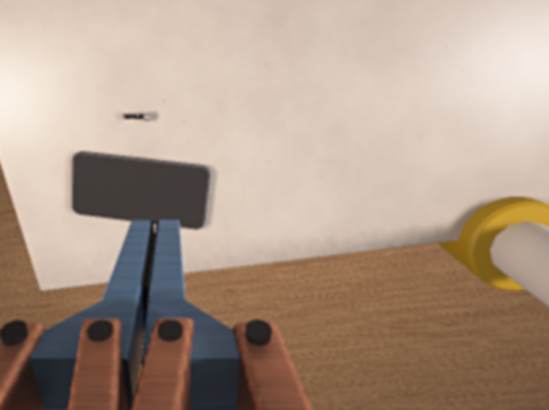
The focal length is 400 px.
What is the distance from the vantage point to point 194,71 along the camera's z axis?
1.198ft

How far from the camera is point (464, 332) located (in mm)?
1481

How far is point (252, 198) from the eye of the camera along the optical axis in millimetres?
412

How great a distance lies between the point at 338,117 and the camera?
0.40 metres

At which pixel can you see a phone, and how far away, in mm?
(139, 189), 387 mm

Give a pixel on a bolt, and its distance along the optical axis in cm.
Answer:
[137,117], 36.5 cm

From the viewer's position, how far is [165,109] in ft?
1.22

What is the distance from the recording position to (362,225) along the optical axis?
1.420 ft

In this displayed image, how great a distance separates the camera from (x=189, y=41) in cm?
35.6

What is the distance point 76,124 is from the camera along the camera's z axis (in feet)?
1.20
